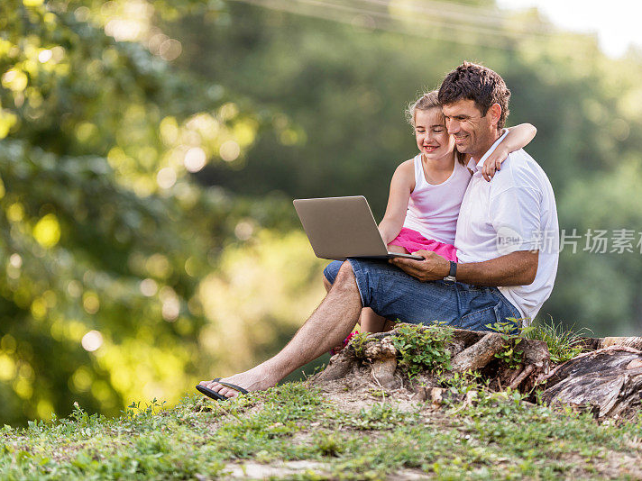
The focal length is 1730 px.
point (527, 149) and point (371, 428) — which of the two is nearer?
point (371, 428)

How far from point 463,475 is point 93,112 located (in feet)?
33.9

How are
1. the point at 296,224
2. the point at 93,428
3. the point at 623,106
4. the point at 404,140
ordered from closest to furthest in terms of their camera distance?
the point at 93,428 < the point at 296,224 < the point at 404,140 < the point at 623,106

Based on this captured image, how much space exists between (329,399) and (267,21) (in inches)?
1258

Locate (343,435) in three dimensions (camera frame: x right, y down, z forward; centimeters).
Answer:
(9, 79, 699)

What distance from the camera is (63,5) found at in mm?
13697

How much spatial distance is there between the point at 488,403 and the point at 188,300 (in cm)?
1763

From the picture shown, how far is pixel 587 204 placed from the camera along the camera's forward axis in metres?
36.2

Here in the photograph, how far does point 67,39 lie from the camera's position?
11749 millimetres

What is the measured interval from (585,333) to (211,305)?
23.5 meters

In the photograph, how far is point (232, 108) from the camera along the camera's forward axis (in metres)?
18.6

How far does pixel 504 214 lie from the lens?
857 centimetres

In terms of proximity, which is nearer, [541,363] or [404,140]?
[541,363]

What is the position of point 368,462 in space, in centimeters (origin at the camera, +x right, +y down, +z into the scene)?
(17, 80, 622)

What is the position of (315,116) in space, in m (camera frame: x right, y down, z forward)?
(-0.12, -2.50, 34.88)

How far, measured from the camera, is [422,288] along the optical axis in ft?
28.8

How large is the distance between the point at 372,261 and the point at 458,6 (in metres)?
32.2

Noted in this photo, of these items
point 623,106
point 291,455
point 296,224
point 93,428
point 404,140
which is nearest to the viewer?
point 291,455

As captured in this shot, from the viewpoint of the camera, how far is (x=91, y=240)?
20.5 m

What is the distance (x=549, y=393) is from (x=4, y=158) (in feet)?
17.5

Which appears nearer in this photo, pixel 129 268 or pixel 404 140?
pixel 129 268

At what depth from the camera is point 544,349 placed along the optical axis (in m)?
8.48

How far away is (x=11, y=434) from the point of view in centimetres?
852
